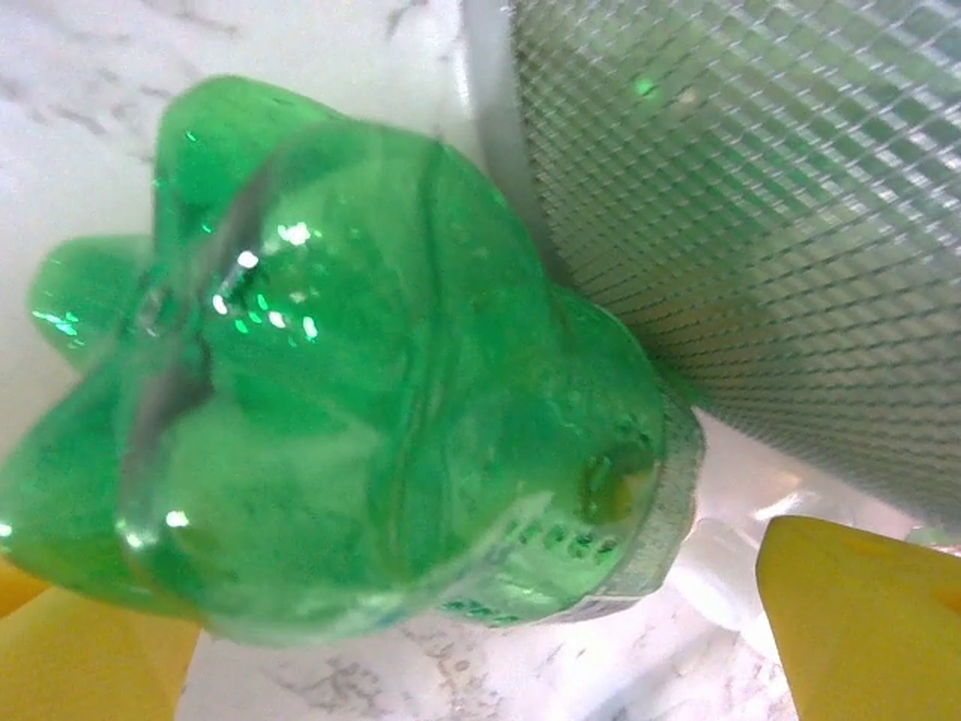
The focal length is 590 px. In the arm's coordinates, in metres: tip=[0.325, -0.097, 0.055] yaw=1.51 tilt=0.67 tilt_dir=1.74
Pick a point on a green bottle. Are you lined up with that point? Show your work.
Green bottle: pixel (341, 421)
Where the gripper would land if lowered straight down: (361, 432)
Gap right in the picture ~ -0.025 m
Gap up in the picture ~ 0.032 m
Picture right, in the arm's axes = (cos(yaw), sin(yaw)) = (cos(1.51), sin(1.51)) = (0.061, 0.998)
Picture up, in the arm's axes = (-sin(yaw), cos(yaw)) = (-0.998, 0.061)
Move = gap right * picture right + gap up * picture up = -0.025 * (0.061, 0.998) + 0.032 * (-0.998, 0.061) = (-0.033, -0.023) m
New position = tip + move = (0.325, -0.097) + (-0.033, -0.023) = (0.292, -0.120) m
Length of the move = sqrt((-0.033)**2 + (-0.023)**2) = 0.040 m
Lined up (within 0.02 m)? 0.040 >= 0.02, so no
